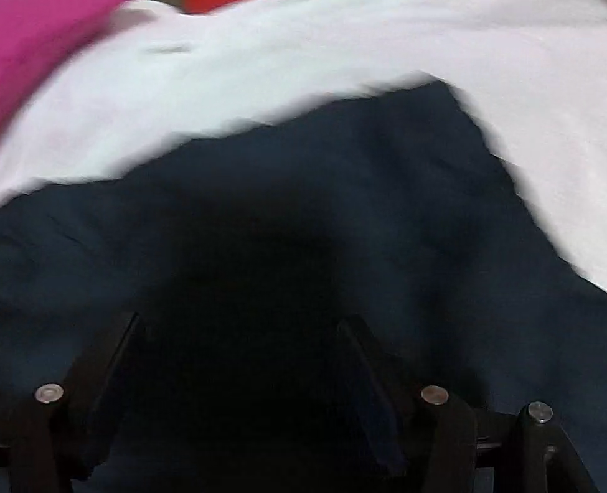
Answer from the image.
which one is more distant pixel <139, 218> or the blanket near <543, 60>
the blanket near <543, 60>

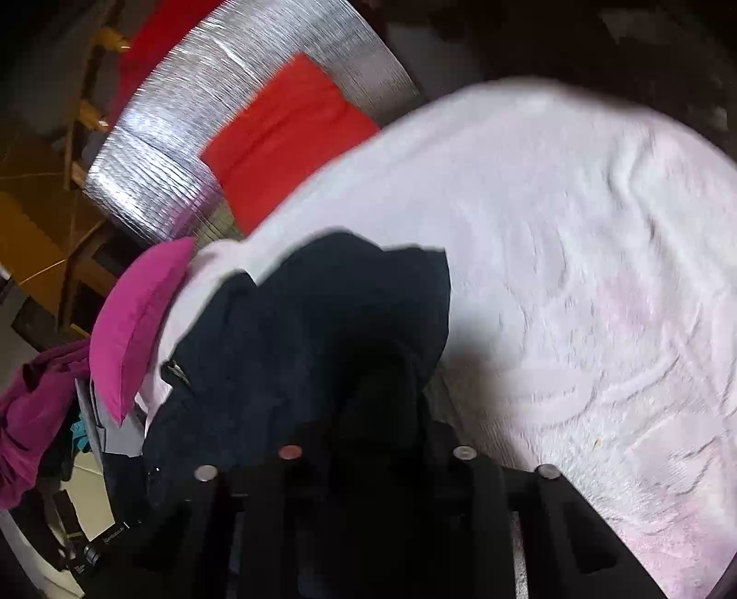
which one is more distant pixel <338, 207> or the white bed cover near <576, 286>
pixel <338, 207>

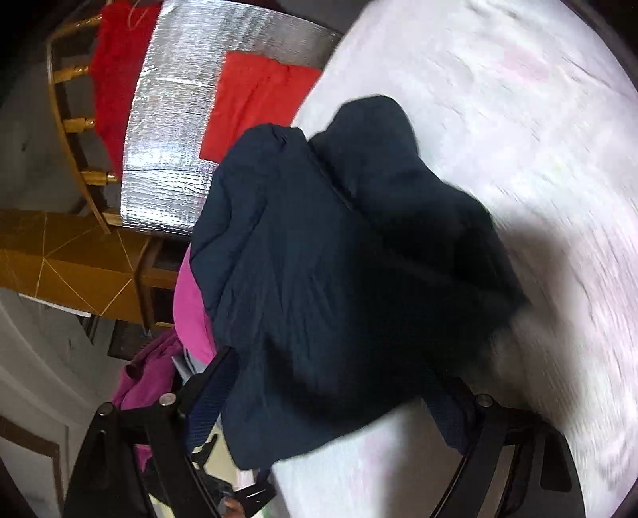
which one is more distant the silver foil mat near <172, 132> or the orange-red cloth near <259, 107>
the silver foil mat

